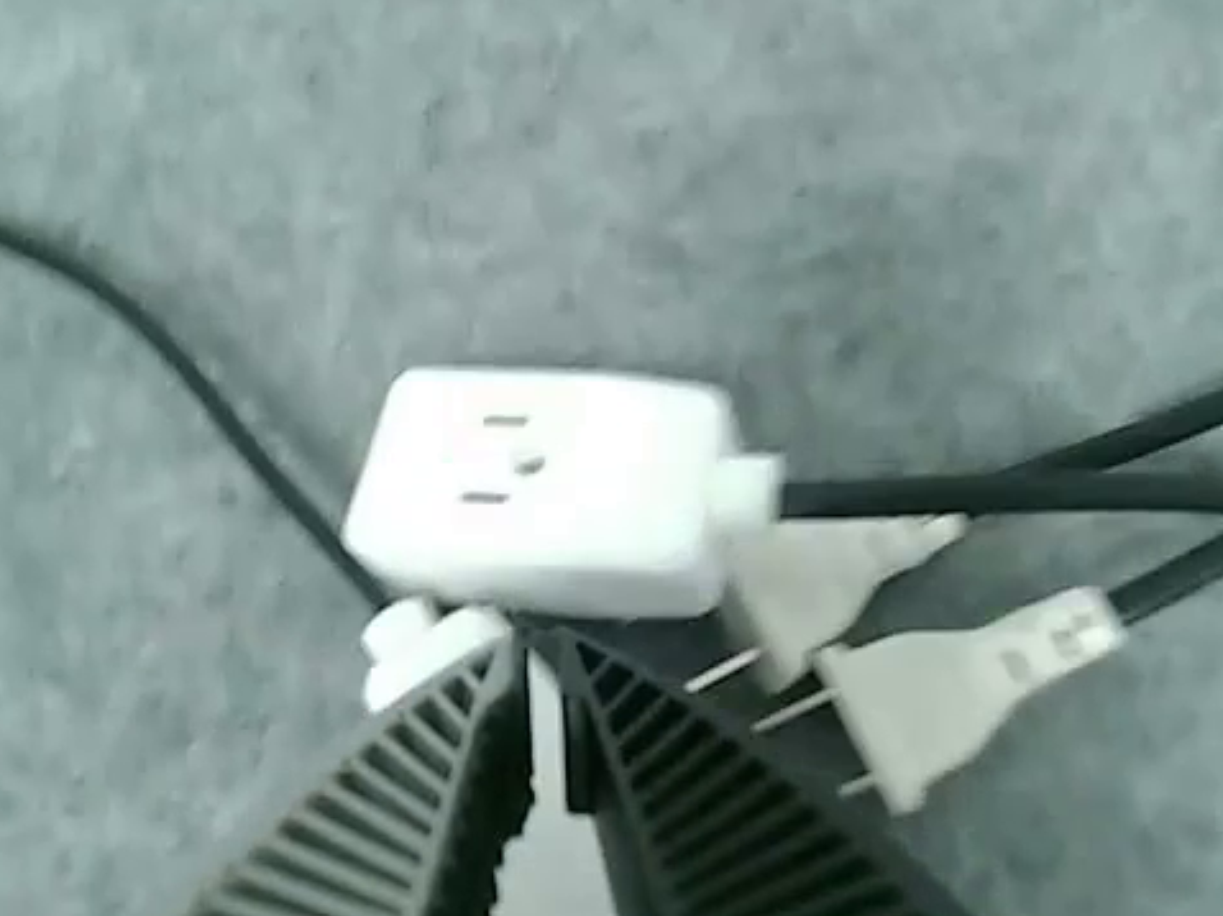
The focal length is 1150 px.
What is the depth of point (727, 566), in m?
0.154
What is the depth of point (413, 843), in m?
0.089
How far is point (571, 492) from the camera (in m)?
0.148
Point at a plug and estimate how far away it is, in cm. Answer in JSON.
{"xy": [541, 489], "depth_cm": 14.9}
